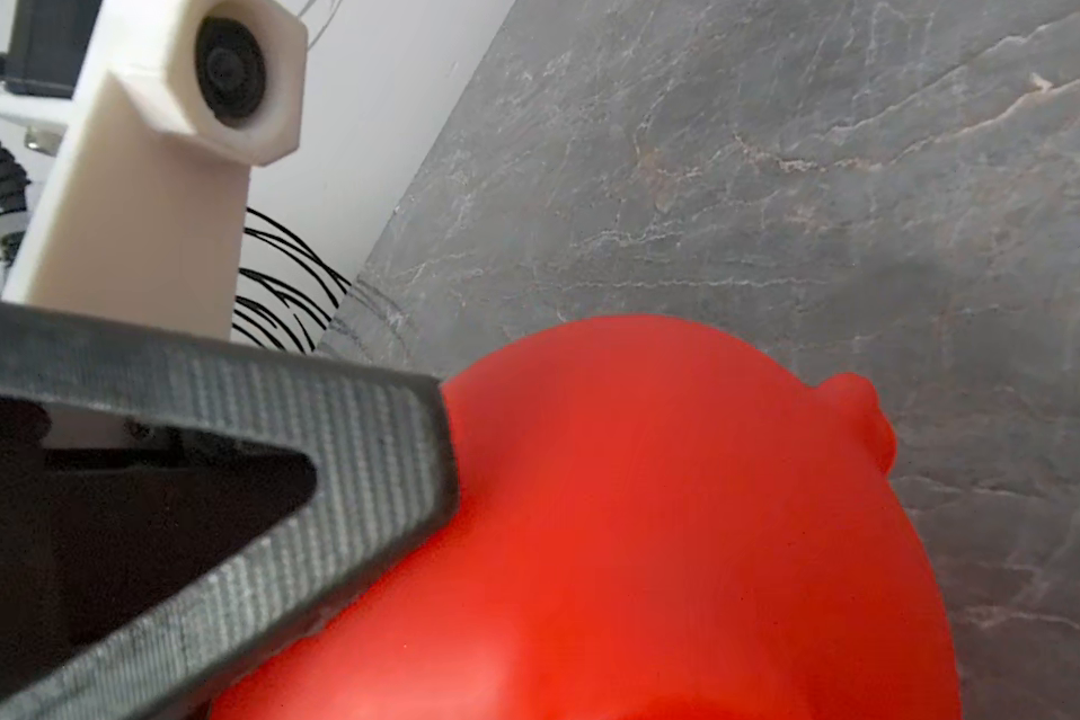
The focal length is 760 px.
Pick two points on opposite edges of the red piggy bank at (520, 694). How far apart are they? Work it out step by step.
Physical span ~ 9.0 cm
Opposite edges: (218, 701), (957, 686)
Span in the image = sqrt((957 - 218)**2 + (701 - 686)**2) = 739 px
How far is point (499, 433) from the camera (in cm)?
9.4
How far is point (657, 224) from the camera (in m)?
0.274
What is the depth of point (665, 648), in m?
0.074
